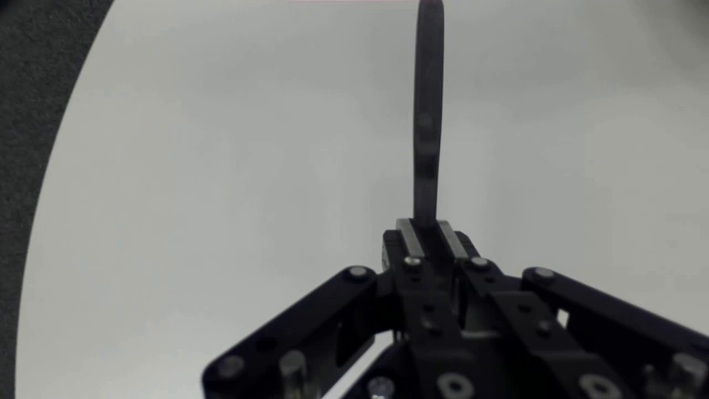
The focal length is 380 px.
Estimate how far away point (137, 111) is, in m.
0.29
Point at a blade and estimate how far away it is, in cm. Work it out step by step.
Position in the image: (429, 25)
Edges: (413, 113), (440, 114)
Size in pixels = sqrt((440 - 413)^2 + (114 - 113)^2) = 27 px
Real size: about 1.1 cm
Distance from the camera = focal length * real size / size in pixels = 380 * 1.1 / 27 = 15.5 cm
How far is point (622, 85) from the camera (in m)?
0.21
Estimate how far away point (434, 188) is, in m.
0.17
